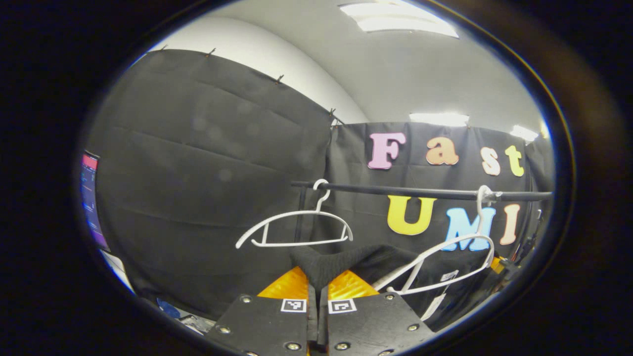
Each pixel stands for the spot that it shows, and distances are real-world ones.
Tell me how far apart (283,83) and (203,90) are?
66.0 cm

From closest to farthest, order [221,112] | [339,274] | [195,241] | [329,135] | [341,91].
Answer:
[339,274] → [195,241] → [221,112] → [329,135] → [341,91]

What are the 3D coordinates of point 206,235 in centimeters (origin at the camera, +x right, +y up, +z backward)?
(-53.9, -31.5, -58.7)

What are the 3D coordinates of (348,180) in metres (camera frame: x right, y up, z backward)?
(0.246, -0.016, -1.182)

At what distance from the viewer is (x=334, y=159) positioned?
4.247 feet

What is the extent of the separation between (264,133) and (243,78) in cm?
48.7

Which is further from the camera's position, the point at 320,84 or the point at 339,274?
the point at 320,84

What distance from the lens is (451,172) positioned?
2.556 feet

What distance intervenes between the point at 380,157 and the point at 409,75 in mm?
2042

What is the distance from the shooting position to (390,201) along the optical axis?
948mm

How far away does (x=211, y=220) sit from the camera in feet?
2.040

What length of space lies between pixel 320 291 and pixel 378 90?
3.134m

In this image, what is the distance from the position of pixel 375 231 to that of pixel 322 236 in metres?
0.370

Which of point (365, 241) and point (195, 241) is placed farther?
point (365, 241)

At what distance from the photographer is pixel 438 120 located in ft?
6.694

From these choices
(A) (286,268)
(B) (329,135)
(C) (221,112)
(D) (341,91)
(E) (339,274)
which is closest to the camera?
(E) (339,274)

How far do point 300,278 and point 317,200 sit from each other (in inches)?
42.84

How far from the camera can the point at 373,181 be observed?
1090mm

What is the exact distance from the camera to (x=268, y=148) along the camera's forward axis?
3.025ft

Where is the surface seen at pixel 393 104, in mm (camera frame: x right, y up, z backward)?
(1542, 1683, -2548)

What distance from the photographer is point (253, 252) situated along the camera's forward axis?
2.520 feet

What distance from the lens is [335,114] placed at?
1569 millimetres

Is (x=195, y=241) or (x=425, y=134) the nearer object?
(x=195, y=241)
